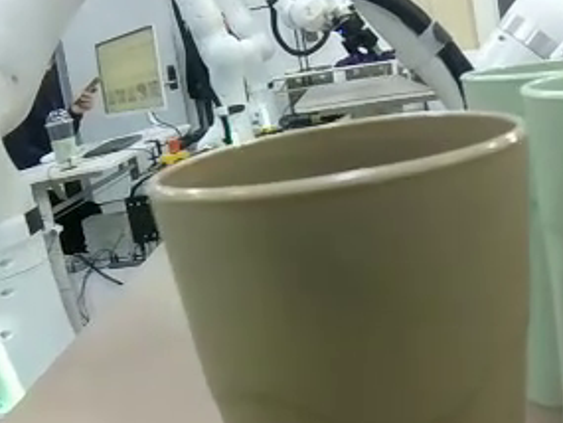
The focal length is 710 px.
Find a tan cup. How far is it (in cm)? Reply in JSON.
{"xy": [352, 259], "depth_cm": 12.7}
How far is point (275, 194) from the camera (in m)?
0.124
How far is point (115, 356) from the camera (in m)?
0.488
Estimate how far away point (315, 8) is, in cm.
230.3
